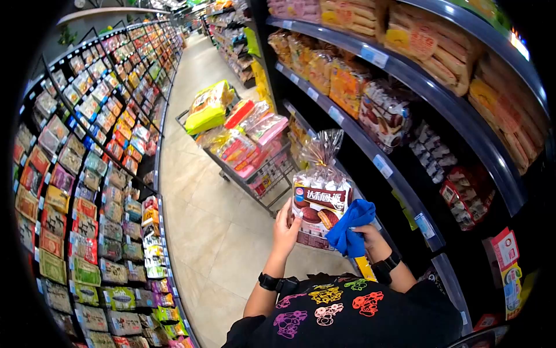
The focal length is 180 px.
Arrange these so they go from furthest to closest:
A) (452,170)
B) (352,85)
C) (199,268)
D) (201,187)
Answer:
(201,187) > (199,268) > (352,85) > (452,170)

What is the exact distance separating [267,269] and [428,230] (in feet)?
1.466

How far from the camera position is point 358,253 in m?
0.357

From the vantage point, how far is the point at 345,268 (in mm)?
1179

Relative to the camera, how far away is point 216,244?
147.3cm

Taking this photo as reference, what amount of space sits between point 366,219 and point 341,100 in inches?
17.68

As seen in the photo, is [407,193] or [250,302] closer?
[250,302]

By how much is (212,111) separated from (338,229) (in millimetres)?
726

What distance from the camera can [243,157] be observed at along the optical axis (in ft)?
2.864

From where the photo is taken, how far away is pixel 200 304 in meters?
1.200

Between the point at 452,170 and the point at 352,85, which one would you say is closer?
the point at 452,170

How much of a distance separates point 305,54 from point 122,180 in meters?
1.984

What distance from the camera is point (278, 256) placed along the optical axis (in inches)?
15.14

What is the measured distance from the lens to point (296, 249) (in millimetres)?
1362

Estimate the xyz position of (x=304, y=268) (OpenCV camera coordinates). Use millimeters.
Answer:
(160, 743, 1248)

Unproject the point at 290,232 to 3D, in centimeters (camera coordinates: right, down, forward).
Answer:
(1.3, 13.6, 39.6)

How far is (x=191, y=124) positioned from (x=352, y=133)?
72.7 cm

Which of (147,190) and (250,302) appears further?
(147,190)

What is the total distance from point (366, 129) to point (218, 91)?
75.5cm

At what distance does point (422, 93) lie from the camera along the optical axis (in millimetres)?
238

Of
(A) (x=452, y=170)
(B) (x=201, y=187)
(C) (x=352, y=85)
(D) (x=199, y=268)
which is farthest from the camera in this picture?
(B) (x=201, y=187)

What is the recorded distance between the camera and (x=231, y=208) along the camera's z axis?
1.633 m

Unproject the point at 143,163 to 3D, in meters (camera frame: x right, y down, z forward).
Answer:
(-2.017, -0.142, 1.967)
